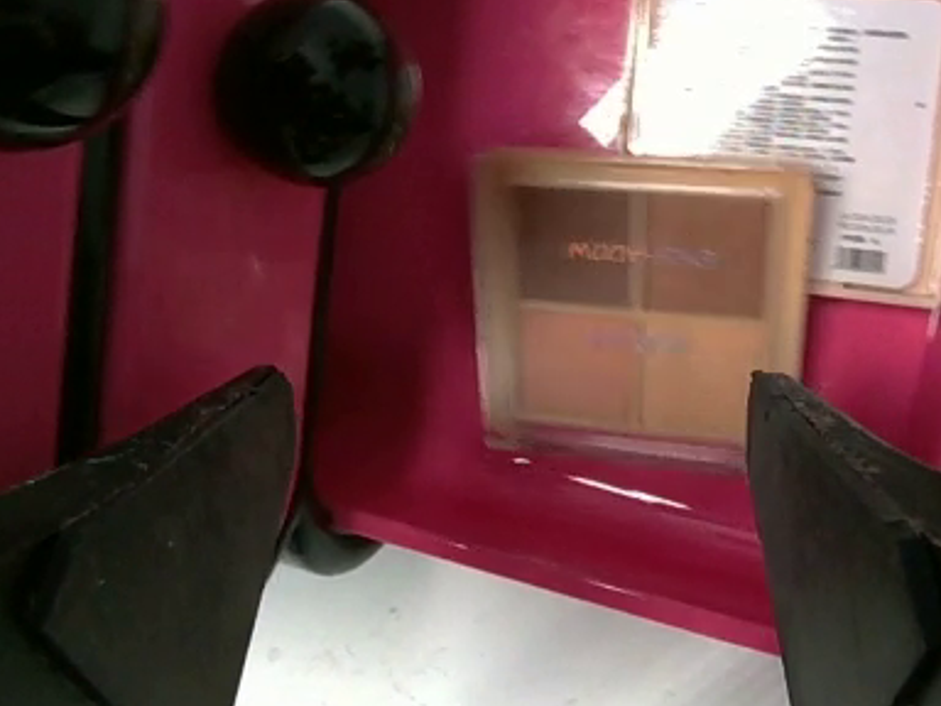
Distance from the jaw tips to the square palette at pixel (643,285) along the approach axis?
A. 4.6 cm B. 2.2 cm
A. 4.6 cm
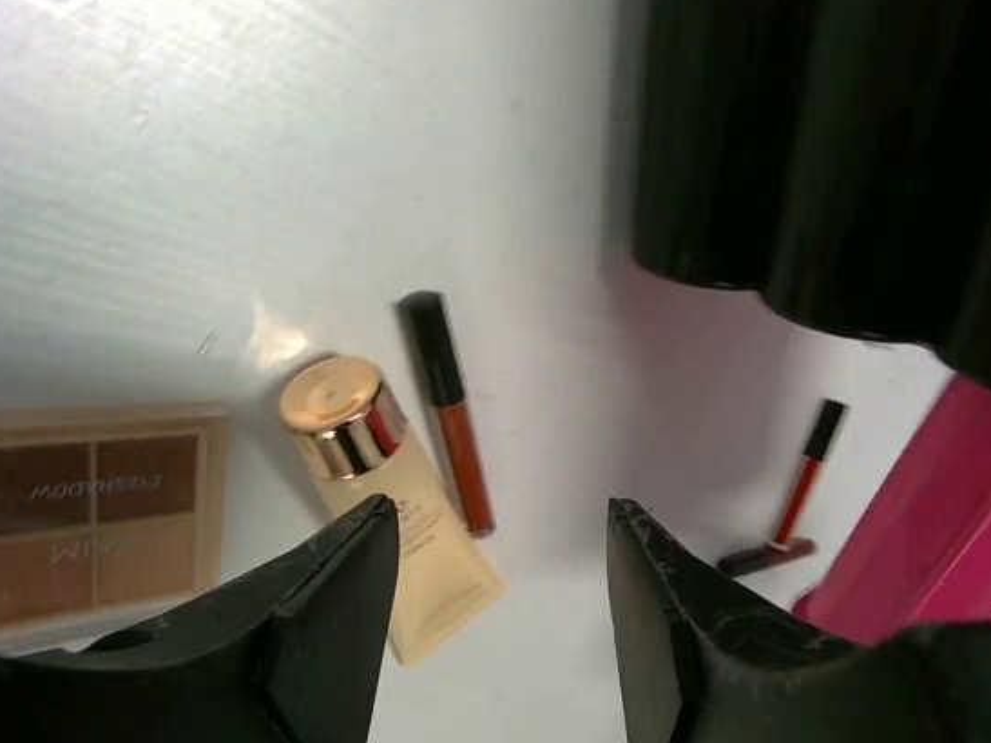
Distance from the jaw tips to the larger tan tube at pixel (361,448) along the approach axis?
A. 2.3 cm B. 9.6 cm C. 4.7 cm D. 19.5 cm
C. 4.7 cm
